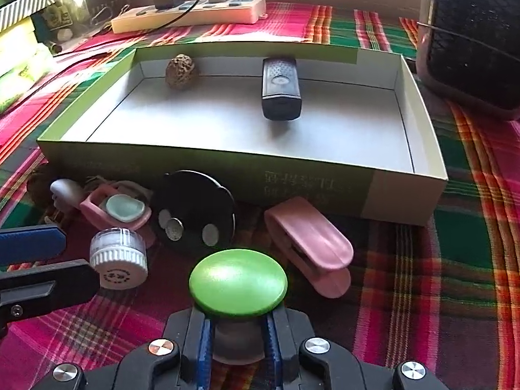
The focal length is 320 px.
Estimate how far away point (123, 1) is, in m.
0.560
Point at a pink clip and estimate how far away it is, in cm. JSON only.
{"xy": [314, 245], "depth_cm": 11.9}
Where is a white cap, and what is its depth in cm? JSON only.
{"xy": [118, 259], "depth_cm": 12.2}
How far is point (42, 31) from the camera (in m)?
0.507
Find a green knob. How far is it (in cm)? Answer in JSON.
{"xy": [232, 282], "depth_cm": 10.1}
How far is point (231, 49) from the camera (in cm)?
24.4
